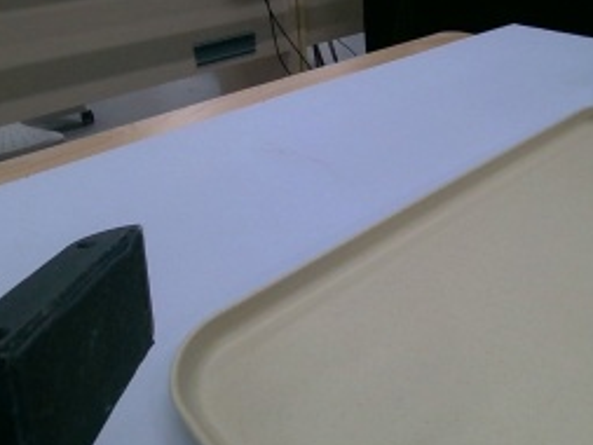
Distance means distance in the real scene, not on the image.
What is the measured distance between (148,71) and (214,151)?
112.4cm

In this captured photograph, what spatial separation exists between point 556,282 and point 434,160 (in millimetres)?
137

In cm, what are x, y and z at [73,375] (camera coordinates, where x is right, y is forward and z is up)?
(-3.1, 7.4, -2.2)

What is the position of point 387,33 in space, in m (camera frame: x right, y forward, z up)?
(0.258, 1.407, 0.530)

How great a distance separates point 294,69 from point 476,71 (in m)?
1.181

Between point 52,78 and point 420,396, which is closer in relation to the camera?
point 420,396

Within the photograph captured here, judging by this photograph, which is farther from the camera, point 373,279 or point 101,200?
point 101,200

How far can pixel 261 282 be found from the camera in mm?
250

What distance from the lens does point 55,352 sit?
0.070 m

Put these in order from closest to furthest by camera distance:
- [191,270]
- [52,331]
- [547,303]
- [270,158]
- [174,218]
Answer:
[52,331], [547,303], [191,270], [174,218], [270,158]

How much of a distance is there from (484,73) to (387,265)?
0.319m

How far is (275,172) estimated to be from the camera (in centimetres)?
34.6

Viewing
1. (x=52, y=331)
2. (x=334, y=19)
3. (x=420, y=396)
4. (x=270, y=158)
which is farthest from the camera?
(x=334, y=19)

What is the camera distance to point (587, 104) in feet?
1.334

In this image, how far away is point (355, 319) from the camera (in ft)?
0.726

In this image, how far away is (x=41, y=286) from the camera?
7.6 centimetres

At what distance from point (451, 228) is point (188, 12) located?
1.296 m

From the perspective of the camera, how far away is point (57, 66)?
4.147ft

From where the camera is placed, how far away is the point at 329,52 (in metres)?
1.651

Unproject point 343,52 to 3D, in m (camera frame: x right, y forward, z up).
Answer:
(0.158, 1.673, 0.564)

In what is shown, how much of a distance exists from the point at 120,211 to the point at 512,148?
0.822 feet

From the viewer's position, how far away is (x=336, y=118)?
0.417 m

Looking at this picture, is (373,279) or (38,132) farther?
(38,132)
